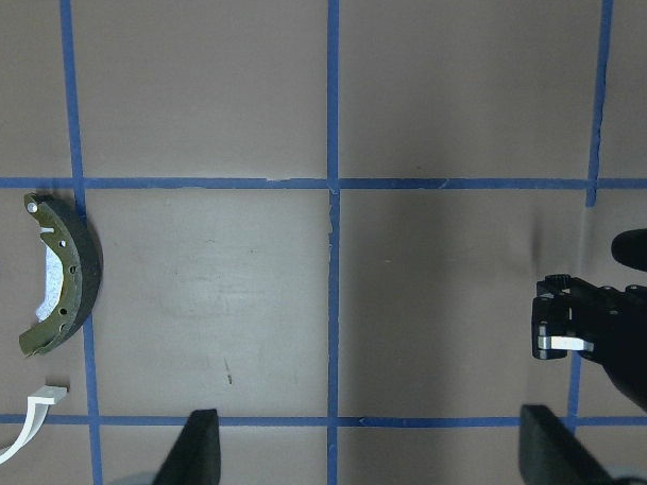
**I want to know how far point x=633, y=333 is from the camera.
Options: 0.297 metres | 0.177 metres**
0.297 metres

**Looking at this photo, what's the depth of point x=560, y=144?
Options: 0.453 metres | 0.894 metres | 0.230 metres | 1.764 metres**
0.453 metres

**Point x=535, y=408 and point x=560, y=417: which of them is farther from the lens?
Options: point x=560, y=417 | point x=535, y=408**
point x=560, y=417

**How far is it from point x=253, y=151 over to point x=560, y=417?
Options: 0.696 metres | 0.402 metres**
0.402 metres

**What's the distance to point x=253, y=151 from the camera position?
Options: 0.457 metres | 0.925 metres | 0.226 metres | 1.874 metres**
0.457 metres

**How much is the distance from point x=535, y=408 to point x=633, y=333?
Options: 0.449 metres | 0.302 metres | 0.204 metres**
0.204 metres

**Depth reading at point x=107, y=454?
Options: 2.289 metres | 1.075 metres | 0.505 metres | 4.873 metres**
0.505 metres

